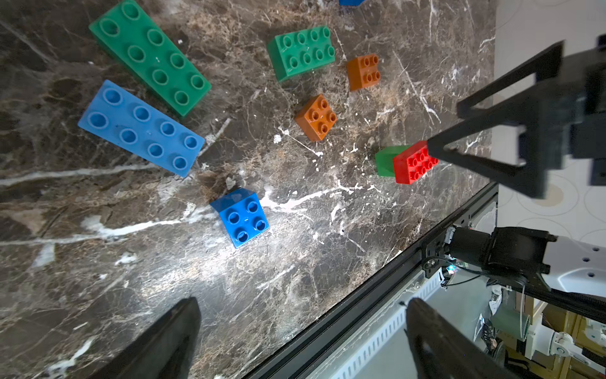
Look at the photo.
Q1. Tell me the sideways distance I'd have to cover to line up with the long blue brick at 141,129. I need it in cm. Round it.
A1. left: 11 centimetres

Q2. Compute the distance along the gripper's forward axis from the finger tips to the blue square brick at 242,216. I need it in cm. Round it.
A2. about 8 centimetres

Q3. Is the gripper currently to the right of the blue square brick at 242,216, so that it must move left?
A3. yep

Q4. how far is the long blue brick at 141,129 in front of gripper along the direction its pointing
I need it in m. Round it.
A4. about 0.08 metres

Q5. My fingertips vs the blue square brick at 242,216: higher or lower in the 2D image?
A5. lower

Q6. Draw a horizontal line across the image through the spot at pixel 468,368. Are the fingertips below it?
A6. nope

